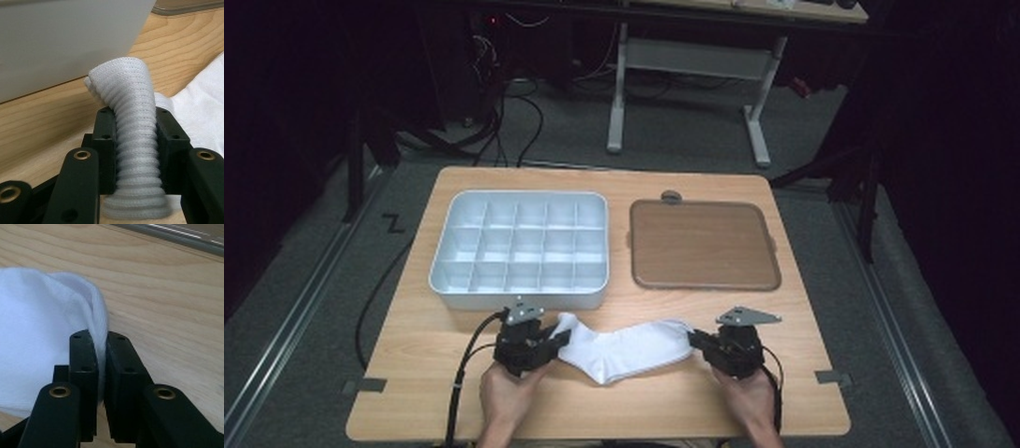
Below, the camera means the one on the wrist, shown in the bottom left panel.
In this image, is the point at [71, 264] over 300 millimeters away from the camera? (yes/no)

no

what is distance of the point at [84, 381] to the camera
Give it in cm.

7.7 centimeters

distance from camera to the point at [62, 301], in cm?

14.6 centimeters

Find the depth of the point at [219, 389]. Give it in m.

0.135 meters

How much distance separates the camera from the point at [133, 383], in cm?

7.6 centimeters

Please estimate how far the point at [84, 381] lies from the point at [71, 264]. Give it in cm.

12.5 centimeters

